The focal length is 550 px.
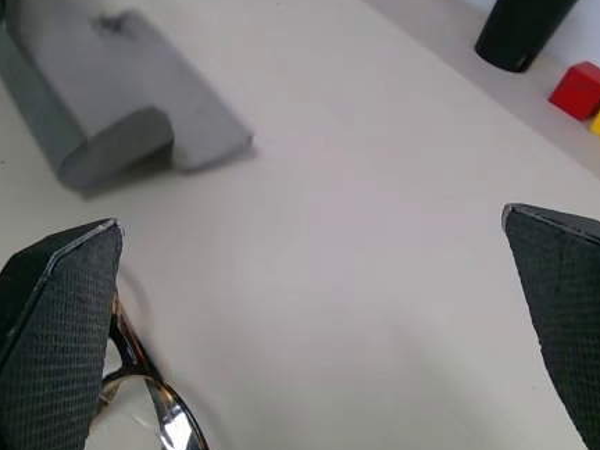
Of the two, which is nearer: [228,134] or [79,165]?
[79,165]

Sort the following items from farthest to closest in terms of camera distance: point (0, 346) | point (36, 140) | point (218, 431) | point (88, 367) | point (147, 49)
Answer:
point (147, 49), point (36, 140), point (218, 431), point (88, 367), point (0, 346)

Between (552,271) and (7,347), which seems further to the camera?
(552,271)

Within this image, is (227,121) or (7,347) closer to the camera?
(7,347)

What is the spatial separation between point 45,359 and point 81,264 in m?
0.018

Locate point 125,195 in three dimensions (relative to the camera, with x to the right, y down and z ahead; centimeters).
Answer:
(-8.8, -1.5, 27.3)

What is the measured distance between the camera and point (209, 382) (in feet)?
0.707

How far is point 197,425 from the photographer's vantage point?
7.96 inches

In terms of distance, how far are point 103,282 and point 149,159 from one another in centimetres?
21.7

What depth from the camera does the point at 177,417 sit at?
0.659 feet

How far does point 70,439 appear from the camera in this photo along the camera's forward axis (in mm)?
73

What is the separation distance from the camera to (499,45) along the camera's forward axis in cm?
56.1

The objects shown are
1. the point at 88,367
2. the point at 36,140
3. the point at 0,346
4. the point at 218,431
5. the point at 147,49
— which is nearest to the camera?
the point at 0,346

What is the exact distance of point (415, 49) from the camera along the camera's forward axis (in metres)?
0.553

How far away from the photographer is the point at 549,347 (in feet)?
0.297

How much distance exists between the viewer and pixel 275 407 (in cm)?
21.7

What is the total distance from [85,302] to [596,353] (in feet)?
0.240

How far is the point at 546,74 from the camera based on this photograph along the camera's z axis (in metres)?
0.599

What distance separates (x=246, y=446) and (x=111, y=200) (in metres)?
0.136

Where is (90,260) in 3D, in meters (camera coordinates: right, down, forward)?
(-0.033, 0.006, 0.085)

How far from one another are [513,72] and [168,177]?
429 mm

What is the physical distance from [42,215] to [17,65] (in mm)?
82

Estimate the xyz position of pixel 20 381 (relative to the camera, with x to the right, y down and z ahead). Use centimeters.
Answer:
(-3.2, 1.8, 6.1)
